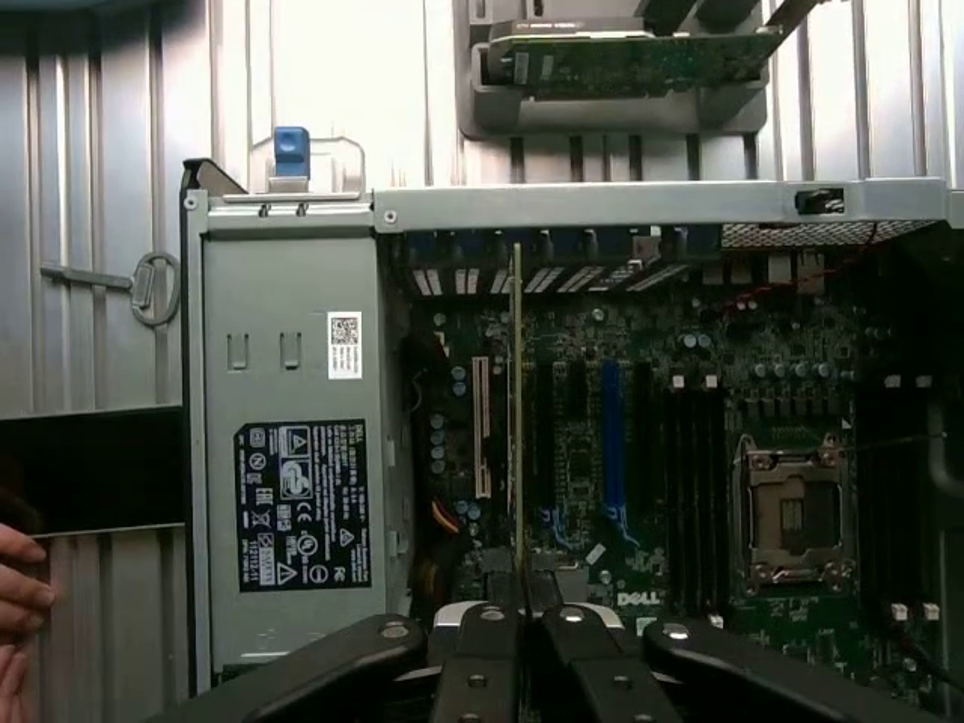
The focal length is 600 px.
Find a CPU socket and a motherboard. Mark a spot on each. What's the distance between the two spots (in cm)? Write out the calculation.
CPU socket: pixel (794, 530), depth ≈ 37.4 cm
Motherboard: pixel (720, 445), depth ≈ 37.4 cm
Gap in the image plane ≈ 7.2 cm
Depth gap = 37.4 − 37.4 = 0.0 cm
Straight-line distance = √(gap in the image plane² + depth gap²) = √(7.2² + 0.0²) = 7.2 cm
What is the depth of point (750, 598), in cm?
37.5
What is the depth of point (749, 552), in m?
0.372
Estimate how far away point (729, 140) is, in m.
0.401
